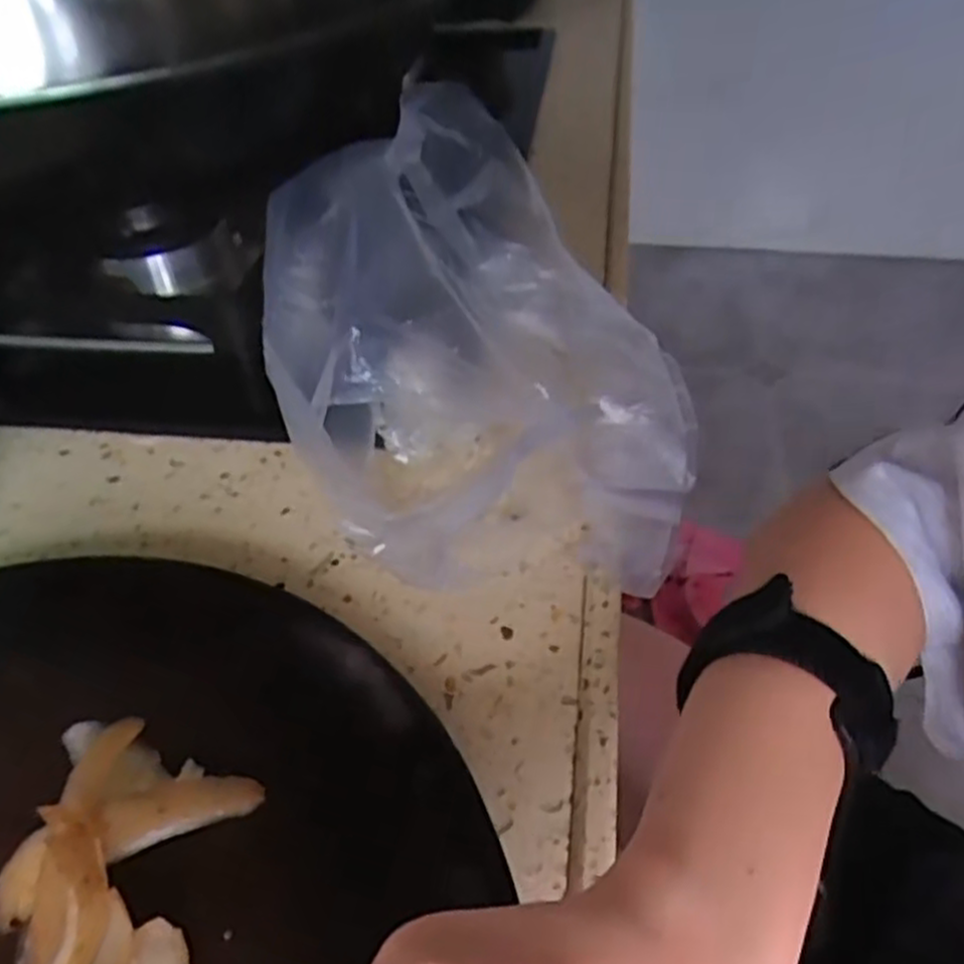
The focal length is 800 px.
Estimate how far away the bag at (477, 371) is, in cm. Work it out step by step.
Edge pixels: (329, 155), (652, 596)
Physical size ~ 23.7 cm
Size in pixels = sqrt((652 - 329)**2 + (596 - 155)**2) = 547 px
Depth = focal length * physical size / size in pixels = 800 * 23.7 / 547 = 34.7 cm
